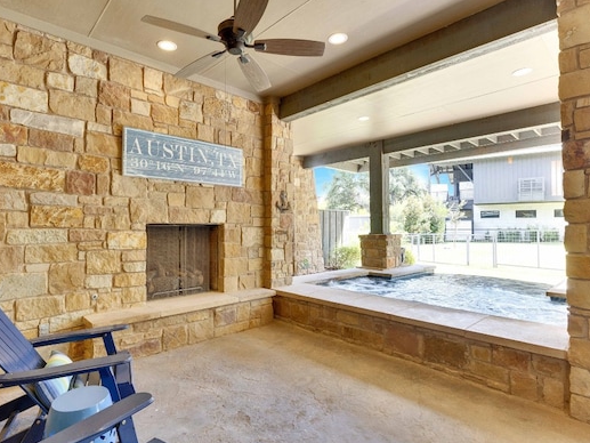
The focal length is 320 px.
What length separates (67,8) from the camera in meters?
2.41

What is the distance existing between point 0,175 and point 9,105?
576 mm

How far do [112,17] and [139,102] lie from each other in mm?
795

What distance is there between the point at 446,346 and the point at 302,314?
62.9 inches

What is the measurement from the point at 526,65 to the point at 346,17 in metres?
2.30

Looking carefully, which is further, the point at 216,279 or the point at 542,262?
the point at 542,262

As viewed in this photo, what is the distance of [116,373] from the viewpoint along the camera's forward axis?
171cm

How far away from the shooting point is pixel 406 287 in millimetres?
5537

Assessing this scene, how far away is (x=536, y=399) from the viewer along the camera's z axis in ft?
7.74

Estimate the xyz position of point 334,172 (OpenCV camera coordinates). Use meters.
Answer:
(1.44, -1.81, 12.21)

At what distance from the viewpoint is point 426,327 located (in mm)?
2876

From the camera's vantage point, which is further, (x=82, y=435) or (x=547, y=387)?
(x=547, y=387)

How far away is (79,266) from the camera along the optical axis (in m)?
2.76

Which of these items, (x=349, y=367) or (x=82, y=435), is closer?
(x=82, y=435)

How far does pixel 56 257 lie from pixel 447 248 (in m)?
9.40

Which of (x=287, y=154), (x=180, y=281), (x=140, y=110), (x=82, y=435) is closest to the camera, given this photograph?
(x=82, y=435)

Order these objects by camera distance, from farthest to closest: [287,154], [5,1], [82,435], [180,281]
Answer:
1. [287,154]
2. [180,281]
3. [5,1]
4. [82,435]

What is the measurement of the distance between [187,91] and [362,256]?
4972mm

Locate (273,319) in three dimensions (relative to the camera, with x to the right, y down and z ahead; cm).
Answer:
(-29, 126, 414)

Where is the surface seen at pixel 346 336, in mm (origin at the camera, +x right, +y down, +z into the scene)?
(526, 1210, 3465)

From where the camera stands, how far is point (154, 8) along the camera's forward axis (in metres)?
2.46

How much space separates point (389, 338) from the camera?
314 cm

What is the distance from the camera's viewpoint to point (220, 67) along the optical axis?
136 inches
